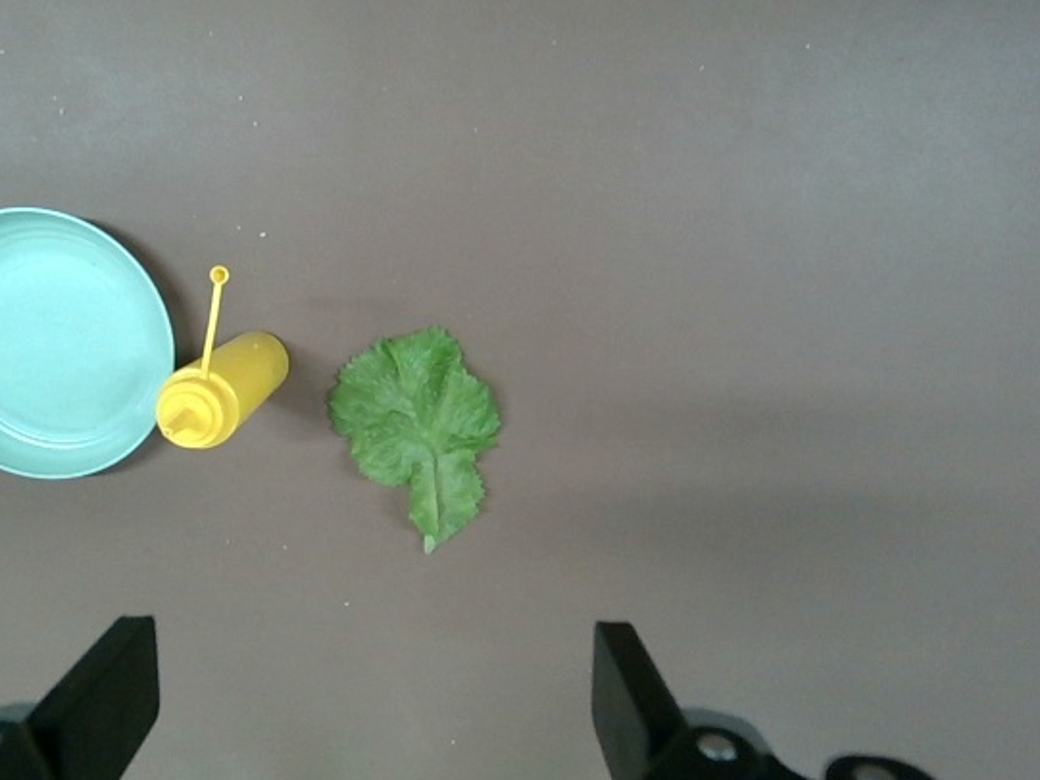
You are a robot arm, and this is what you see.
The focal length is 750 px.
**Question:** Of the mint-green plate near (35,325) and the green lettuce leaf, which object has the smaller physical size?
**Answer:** green lettuce leaf

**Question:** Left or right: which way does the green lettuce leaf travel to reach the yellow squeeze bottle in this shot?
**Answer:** left

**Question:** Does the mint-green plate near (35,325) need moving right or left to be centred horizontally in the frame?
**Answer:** right

